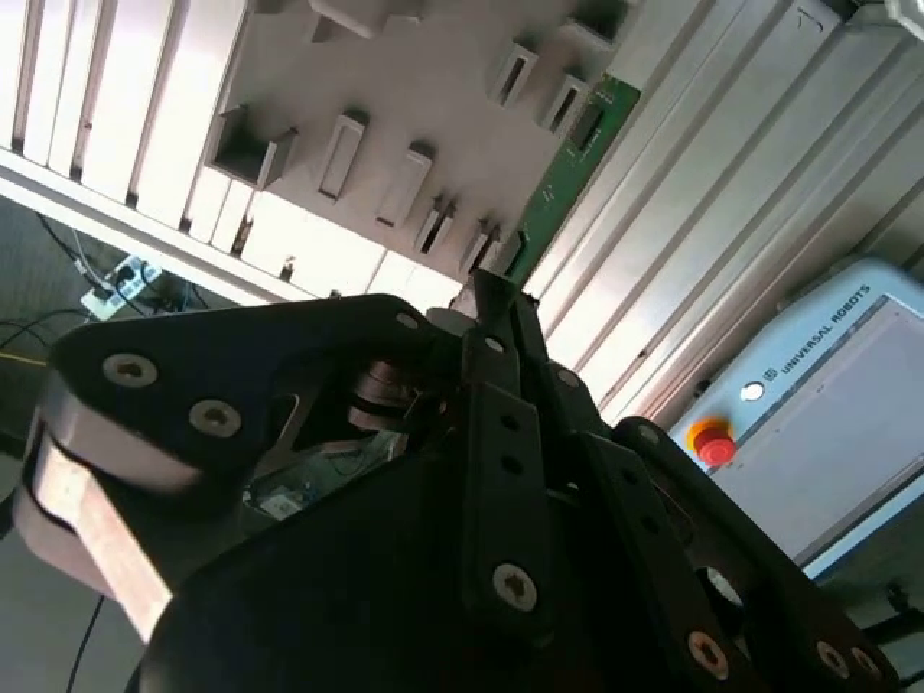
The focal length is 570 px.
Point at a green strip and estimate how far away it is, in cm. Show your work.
Location: (608, 107)
Endpoints: (508, 274), (623, 82)
Span in pixels = √((623 - 508)² + (274 - 82)²) = 224 px
Actual span ≈ 6.2 cm
Depth = focal length · actual span / span in pixels = 570 · 6.2 / 224 = 15.8 cm
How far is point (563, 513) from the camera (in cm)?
9.3
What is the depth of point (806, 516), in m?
0.50
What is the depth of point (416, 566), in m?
0.07
